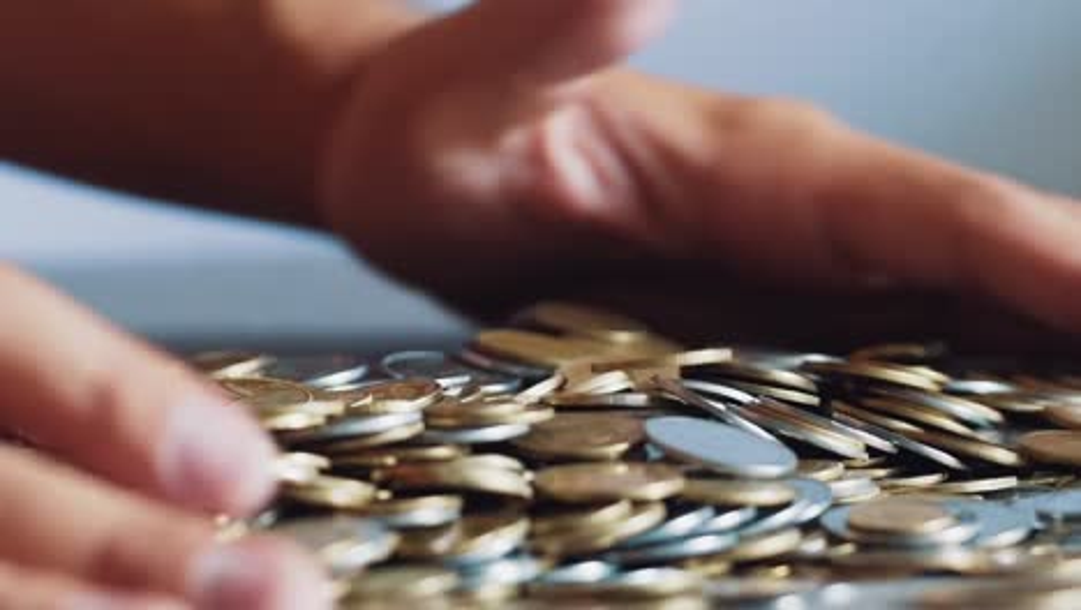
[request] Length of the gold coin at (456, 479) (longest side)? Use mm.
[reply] 22 mm
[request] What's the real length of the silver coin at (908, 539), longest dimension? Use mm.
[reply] 22 mm
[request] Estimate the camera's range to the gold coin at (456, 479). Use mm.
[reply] 353 mm
